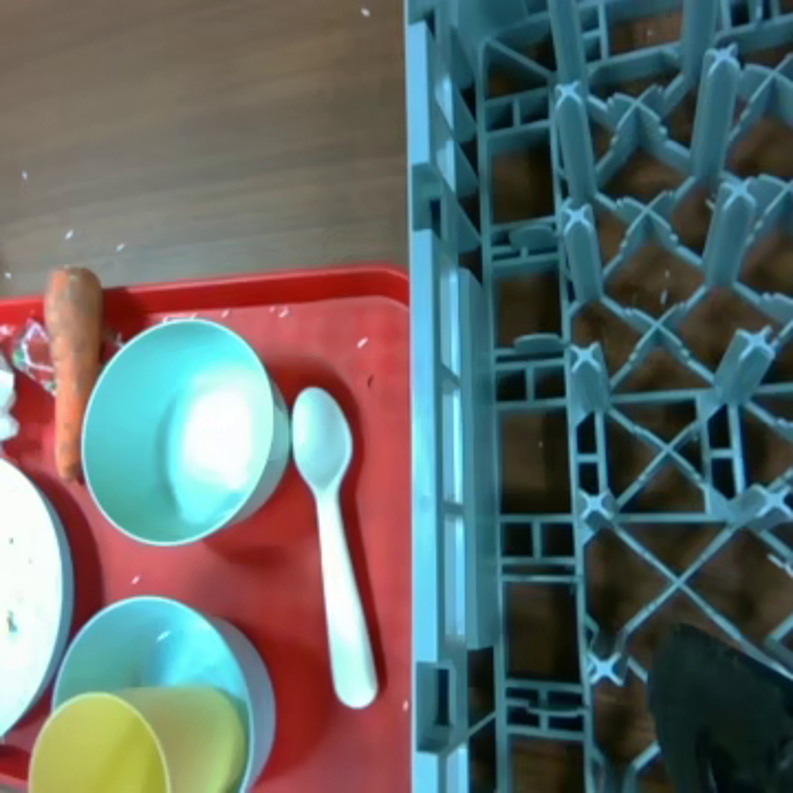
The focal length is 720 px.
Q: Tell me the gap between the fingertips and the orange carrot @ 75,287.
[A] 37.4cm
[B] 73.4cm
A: [A] 37.4cm
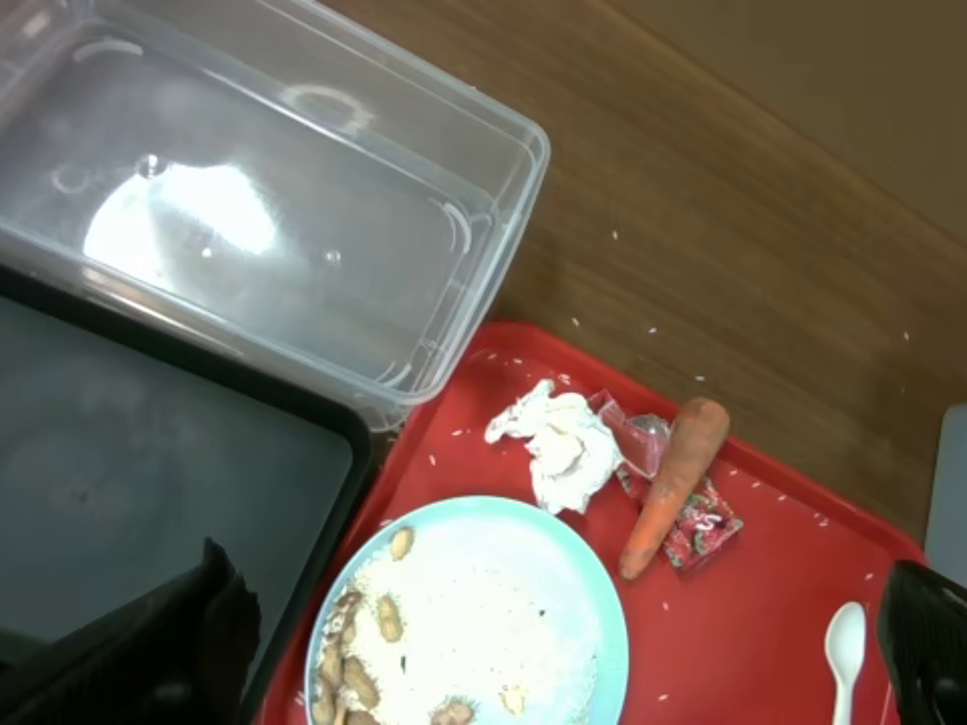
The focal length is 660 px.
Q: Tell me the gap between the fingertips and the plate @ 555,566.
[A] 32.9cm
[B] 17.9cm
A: [A] 32.9cm
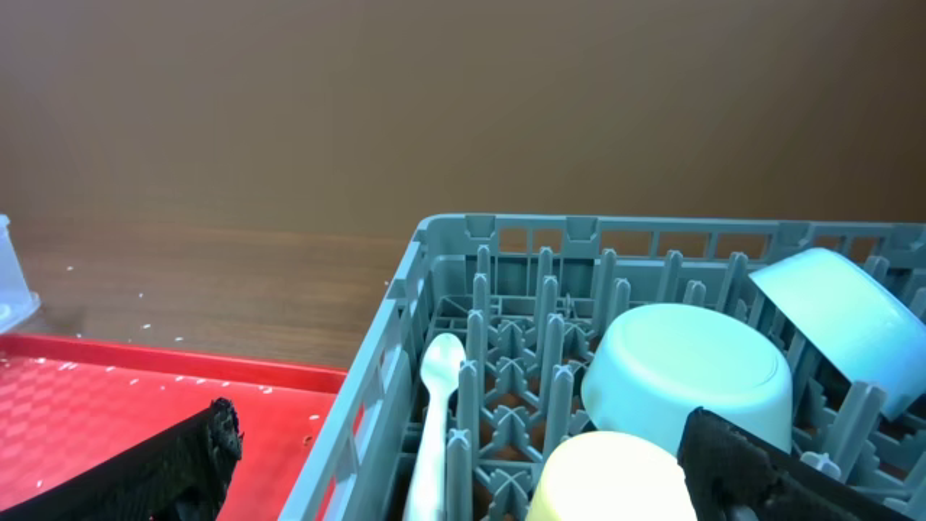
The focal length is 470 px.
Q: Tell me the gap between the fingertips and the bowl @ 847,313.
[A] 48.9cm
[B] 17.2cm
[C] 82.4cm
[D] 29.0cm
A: [D] 29.0cm
